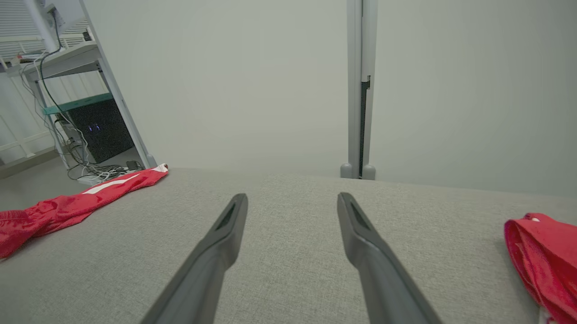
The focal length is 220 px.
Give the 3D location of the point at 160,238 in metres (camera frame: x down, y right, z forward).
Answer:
(0.083, -0.181, 0.315)

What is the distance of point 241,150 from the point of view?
35.27 inches

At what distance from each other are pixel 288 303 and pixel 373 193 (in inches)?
8.95

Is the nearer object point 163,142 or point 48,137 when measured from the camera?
point 163,142

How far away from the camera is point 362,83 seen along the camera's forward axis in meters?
0.621

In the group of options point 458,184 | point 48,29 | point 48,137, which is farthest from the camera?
point 48,137

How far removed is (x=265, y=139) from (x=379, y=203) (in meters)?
0.572

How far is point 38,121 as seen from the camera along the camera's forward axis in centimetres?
234.6

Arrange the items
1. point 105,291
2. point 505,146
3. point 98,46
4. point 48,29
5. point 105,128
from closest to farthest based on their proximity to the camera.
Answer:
point 105,291
point 505,146
point 98,46
point 48,29
point 105,128

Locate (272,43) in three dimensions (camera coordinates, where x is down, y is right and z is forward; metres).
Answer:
(-0.404, -0.044, 0.649)

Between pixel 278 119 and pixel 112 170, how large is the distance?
1497mm

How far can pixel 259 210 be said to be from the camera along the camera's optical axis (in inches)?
13.55

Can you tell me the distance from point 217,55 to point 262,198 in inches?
23.70

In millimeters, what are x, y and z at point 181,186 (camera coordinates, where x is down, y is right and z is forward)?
(14, -220, 463)

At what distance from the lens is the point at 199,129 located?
3.040 ft

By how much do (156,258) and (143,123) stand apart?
38.79 inches

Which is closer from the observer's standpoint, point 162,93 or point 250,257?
point 250,257

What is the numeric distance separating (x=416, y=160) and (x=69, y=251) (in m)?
0.805

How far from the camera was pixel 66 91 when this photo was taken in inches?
97.58

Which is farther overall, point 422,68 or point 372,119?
point 372,119

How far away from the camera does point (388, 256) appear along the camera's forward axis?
72mm

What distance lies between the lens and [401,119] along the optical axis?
24.42 inches

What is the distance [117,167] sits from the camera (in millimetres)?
1759
